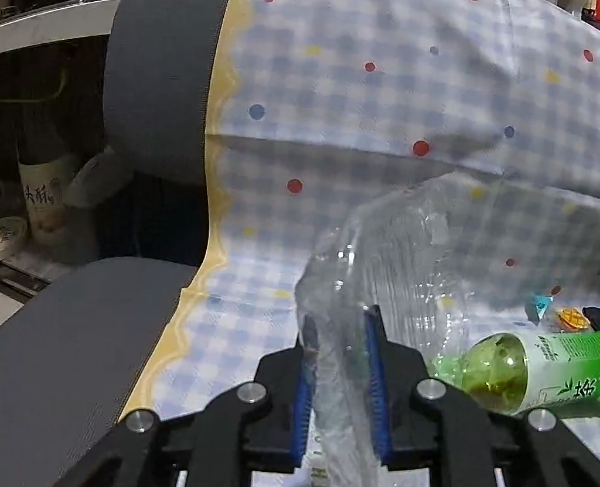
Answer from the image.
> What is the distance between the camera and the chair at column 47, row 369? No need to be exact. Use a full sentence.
The photo places the chair at column 47, row 369 at a depth of 22 cm.
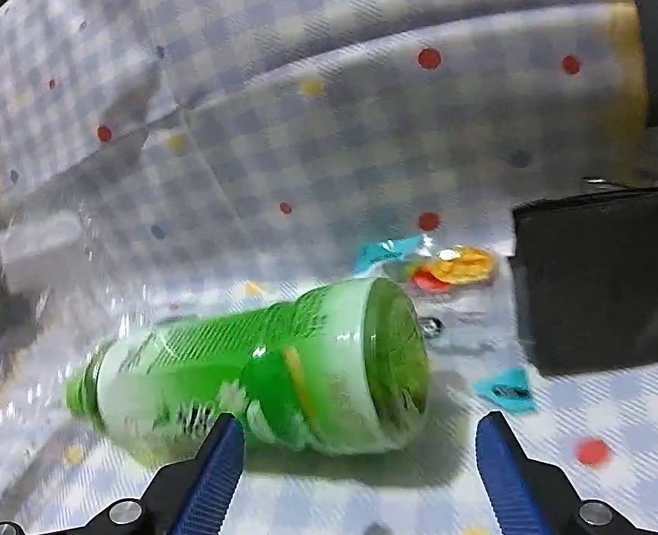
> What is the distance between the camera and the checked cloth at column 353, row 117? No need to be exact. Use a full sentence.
The photo places the checked cloth at column 353, row 117 at a depth of 27 cm.
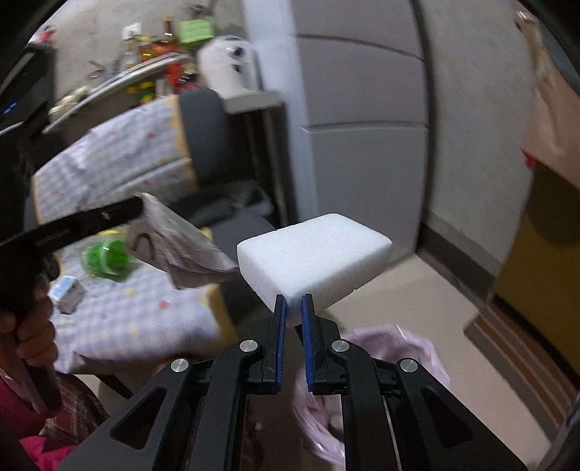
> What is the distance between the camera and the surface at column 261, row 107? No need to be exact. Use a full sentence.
The photo places the surface at column 261, row 107 at a depth of 58 cm.
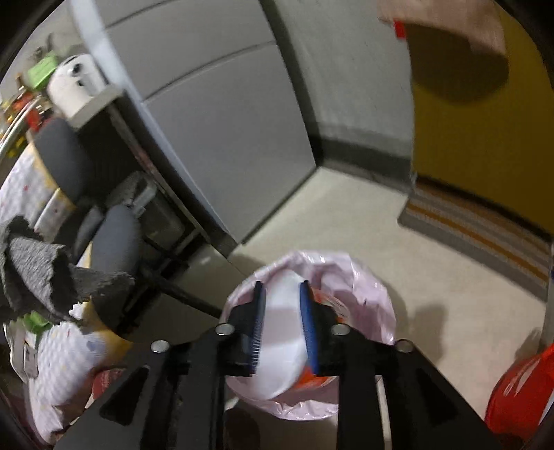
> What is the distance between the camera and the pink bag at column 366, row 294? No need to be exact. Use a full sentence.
The photo places the pink bag at column 366, row 294 at a depth of 30 cm.
